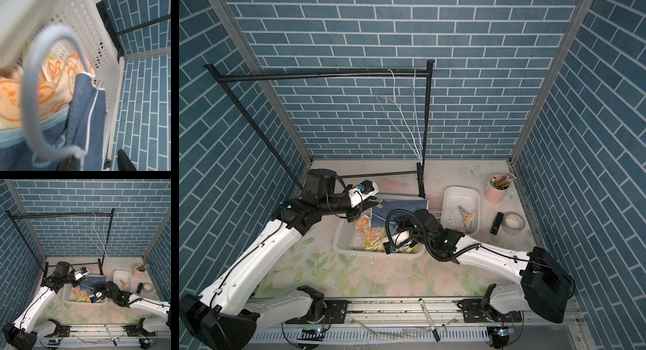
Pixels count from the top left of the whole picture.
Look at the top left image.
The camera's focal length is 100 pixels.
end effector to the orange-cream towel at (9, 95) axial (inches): 1.6
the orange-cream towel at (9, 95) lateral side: left
